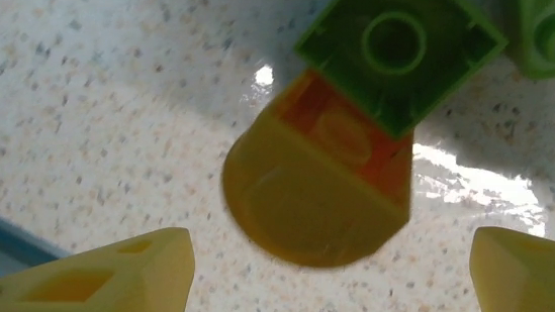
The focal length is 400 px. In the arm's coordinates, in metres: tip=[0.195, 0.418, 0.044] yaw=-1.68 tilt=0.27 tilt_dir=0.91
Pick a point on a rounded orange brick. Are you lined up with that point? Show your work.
Rounded orange brick: at (313, 192)
Where the gripper would land: (353, 182)
Offset right in the image ~ 0.000 m
Offset up in the image ~ 0.025 m (measured in the arm's xy plane; from this camera angle, the point appears below the landing spot)
Image right, in the arm's axes = (cos(yaw), sin(yaw)) = (cos(-1.68), sin(-1.68)) = (-0.109, -0.994)
Image up, in the arm's axes = (-sin(yaw), cos(yaw)) = (0.994, -0.109)
Move = offset right * image right + offset up * image up = 0.000 * (-0.109, -0.994) + 0.025 * (0.994, -0.109) = (0.025, -0.003) m
Target = tip + move = (0.195, 0.418) + (0.025, -0.003) = (0.220, 0.415) m
Length of the move = sqrt(0.025**2 + (-0.003)**2) = 0.025 m
Lined up (within 0.02 m)? 0.025 >= 0.02, so no
